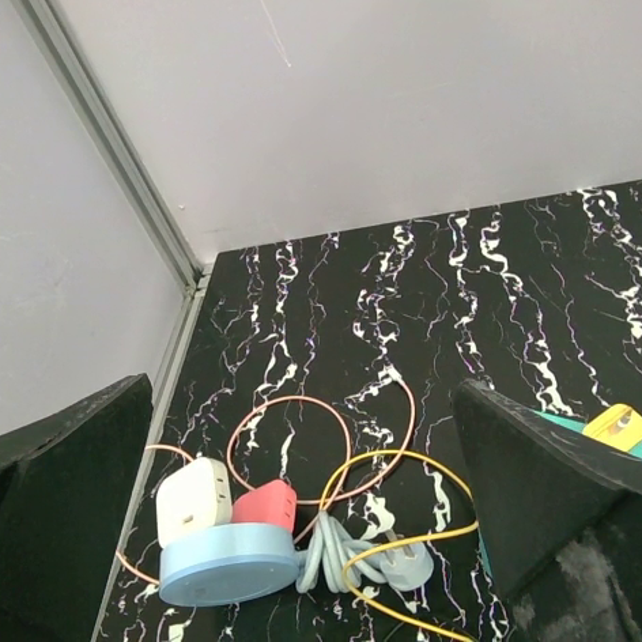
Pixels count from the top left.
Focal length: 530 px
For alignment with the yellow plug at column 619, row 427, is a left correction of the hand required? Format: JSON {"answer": false}
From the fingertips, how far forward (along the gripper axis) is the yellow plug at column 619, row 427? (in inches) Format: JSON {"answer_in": 4}
